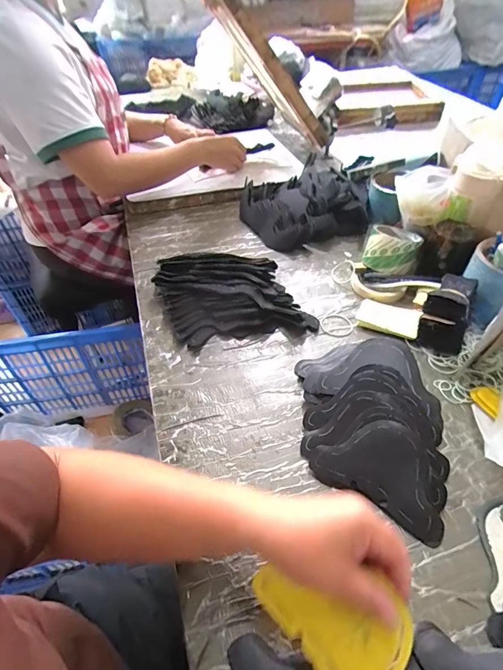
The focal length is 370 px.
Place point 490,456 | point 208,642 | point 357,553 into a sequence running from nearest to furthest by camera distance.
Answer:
point 357,553 < point 208,642 < point 490,456

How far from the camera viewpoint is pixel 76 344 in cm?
82.6

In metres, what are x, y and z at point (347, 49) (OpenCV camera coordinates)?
(0.602, -1.780, 2.306)

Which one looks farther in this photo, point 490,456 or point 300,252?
point 300,252

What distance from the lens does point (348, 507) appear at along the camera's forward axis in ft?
0.940

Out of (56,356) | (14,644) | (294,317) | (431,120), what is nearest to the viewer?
(14,644)

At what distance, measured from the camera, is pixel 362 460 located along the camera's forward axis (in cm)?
40.6

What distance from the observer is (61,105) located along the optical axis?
59.2cm

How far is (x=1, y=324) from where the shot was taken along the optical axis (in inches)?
64.32

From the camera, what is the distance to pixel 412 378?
44.6 cm

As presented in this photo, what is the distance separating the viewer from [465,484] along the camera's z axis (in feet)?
1.341

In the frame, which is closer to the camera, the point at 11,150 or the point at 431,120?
the point at 11,150

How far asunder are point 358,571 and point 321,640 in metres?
0.067

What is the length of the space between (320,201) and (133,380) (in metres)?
0.623

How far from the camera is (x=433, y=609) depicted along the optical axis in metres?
0.332

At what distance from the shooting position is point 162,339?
0.559 m

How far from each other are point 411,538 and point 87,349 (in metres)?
0.736

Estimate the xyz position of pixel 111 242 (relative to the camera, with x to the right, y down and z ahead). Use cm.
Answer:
(-33.1, -21.8, 87.1)

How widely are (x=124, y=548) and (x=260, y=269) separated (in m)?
0.439

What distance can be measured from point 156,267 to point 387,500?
0.518 m

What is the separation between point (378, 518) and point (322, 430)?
0.506ft

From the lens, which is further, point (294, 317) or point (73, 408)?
point (73, 408)

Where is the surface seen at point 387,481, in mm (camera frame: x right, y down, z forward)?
(145, 155, 392)
